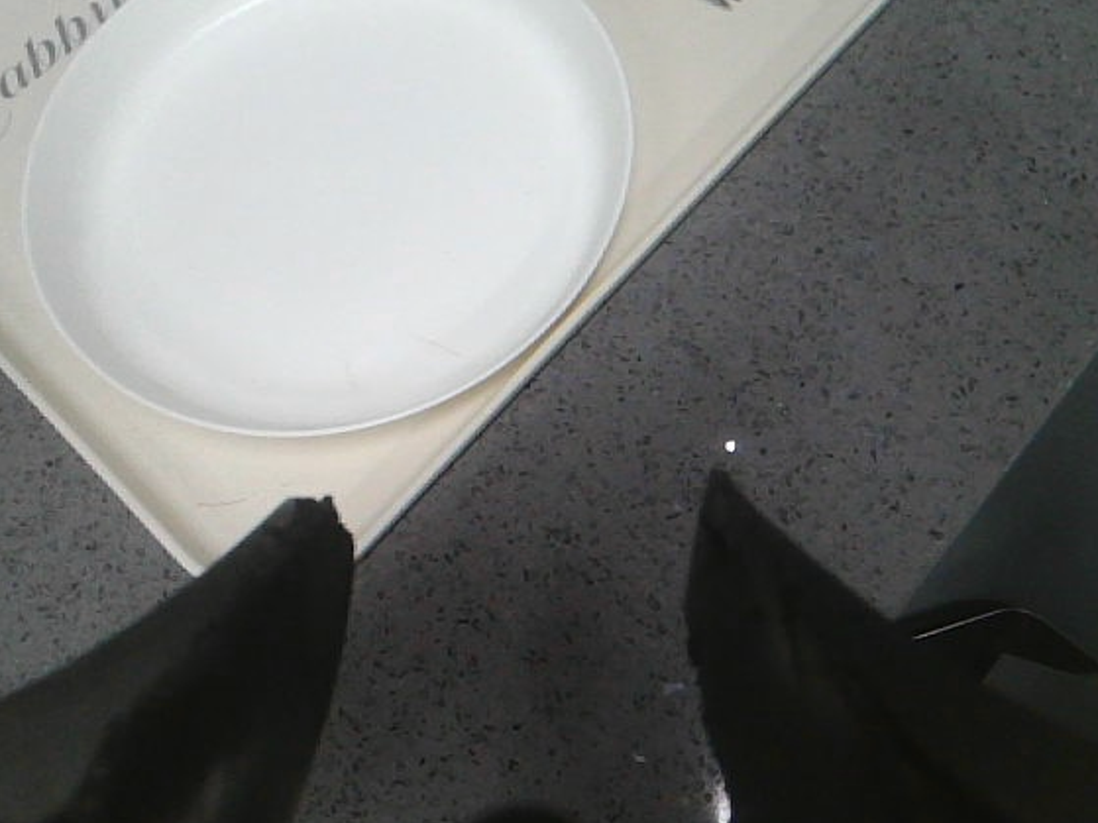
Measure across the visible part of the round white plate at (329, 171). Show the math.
Physical size ≈ 18.1 cm
Edge pixels: (26, 177), (625, 177)
Size in pixels = 625 − 26 = 599 px
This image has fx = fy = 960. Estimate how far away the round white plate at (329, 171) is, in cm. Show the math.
Depth = focal length × physical size ÷ size in pixels = 960 × 18.1 ÷ 599 = 29.0 cm
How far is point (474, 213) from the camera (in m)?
0.30
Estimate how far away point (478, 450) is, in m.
0.27
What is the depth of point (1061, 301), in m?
0.27
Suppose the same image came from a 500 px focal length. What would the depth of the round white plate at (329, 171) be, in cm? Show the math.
Depth = focal length × physical size ÷ size in pixels = 500 × 18.1 ÷ 599 = 15.1 cm
